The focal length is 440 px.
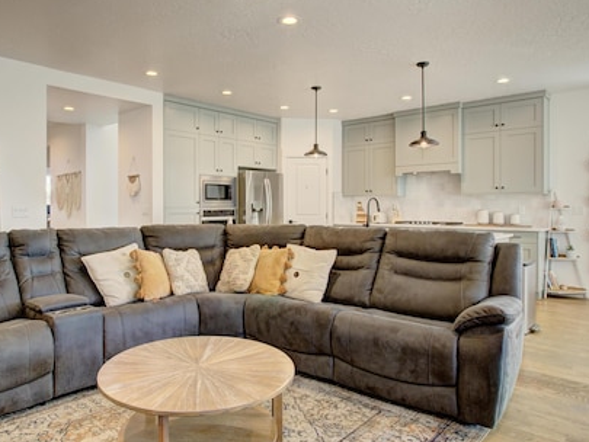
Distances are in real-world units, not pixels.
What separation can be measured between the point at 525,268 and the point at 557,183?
2721 millimetres

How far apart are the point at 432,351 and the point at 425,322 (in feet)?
1.22

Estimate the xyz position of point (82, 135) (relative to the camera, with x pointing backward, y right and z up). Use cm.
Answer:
(-671, -342, 137)

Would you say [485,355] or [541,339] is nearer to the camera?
[485,355]

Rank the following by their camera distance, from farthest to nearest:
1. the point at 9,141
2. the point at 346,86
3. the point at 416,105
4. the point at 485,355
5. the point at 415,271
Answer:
the point at 416,105 > the point at 346,86 > the point at 9,141 > the point at 415,271 > the point at 485,355

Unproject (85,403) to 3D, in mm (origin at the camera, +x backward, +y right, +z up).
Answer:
(-2595, -1284, -1114)

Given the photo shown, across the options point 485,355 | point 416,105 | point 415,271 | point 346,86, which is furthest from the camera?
point 416,105

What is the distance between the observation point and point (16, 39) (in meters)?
3.57

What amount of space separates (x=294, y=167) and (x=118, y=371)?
18.7 feet

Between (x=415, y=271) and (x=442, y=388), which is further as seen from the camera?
(x=415, y=271)

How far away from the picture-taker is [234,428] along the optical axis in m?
2.10

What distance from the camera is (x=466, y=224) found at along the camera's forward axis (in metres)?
6.74

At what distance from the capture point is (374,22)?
351 cm

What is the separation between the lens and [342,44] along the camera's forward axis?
397cm

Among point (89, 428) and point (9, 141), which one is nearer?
point (89, 428)

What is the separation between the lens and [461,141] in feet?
21.5

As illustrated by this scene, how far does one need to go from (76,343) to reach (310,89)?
407 cm

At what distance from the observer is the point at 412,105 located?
661 centimetres

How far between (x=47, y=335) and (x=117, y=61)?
114 inches

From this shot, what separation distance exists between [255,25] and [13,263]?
2.57 meters

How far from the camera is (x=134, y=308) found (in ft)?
9.97

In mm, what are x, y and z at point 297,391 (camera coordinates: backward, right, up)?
(-2902, 4, -1102)

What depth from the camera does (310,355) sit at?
311cm
